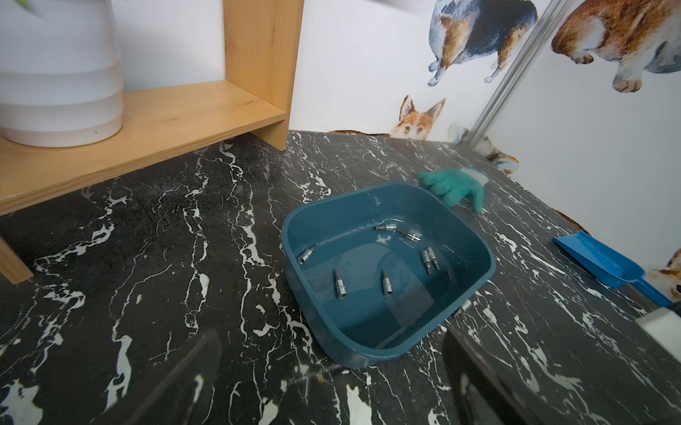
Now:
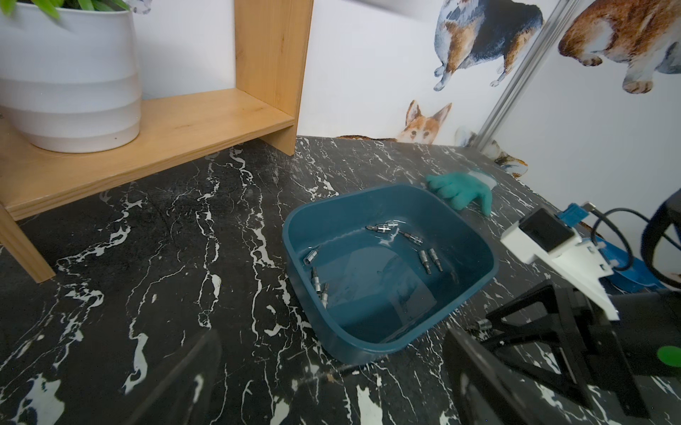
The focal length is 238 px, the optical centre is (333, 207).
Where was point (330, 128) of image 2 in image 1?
[323, 122]
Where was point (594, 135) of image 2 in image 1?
[584, 133]
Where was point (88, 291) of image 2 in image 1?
[69, 292]
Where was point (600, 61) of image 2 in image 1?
[592, 59]
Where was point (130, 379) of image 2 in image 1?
[113, 383]
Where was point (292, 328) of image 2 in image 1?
[281, 328]
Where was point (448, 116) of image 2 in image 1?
[442, 112]
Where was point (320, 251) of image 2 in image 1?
[316, 250]
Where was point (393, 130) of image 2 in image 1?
[387, 125]
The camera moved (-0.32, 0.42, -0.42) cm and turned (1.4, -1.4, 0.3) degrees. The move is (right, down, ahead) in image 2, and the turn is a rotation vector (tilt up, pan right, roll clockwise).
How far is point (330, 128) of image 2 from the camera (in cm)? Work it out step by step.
In image 1: (323, 122)
Lens distortion: small
Corrected for the turn = (323, 122) rotated by (-1.4, 1.4, -0.3) degrees = (328, 129)
Disparity in x = 328 - 330 = -2 px, too small to triangulate
Estimated depth ≈ 59.5 cm
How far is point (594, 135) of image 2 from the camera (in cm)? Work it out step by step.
In image 1: (584, 133)
Lens distortion: small
Corrected for the turn = (584, 133) rotated by (-1.4, 1.4, -0.3) degrees = (594, 136)
Disparity in y = 136 - 135 = 1 px, too small to triangulate
Estimated depth ≈ 58.5 cm
